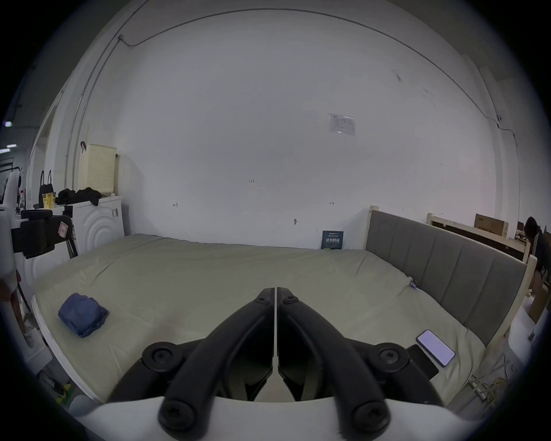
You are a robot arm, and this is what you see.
| distance between pixel (x=269, y=245) and pixel (x=276, y=191) (cm) | 40 |
| dist pixel (x=279, y=153) to pixel (x=242, y=203) (cm) | 44 |
| camera-to-pixel (x=242, y=203) distance (cm) | 115 |
| camera-to-pixel (x=173, y=216) distance (cm) | 117 |
